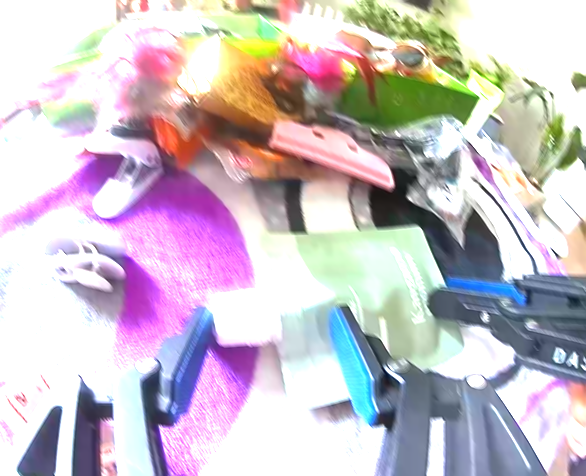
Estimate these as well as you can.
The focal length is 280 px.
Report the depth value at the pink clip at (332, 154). 0.192 metres
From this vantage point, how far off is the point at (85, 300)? 0.116 metres
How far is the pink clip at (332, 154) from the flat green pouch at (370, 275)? 0.094 metres
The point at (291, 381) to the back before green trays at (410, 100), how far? 0.304 metres
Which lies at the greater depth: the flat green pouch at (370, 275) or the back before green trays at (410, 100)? the back before green trays
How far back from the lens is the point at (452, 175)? 0.200 metres
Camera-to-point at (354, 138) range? 0.219 metres
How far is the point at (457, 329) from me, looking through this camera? 0.145 metres
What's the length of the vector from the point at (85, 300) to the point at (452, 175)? 0.273 metres
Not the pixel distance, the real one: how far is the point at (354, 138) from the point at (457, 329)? 0.167 metres
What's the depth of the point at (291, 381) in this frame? 0.117 metres
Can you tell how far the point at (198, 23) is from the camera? 0.251 metres
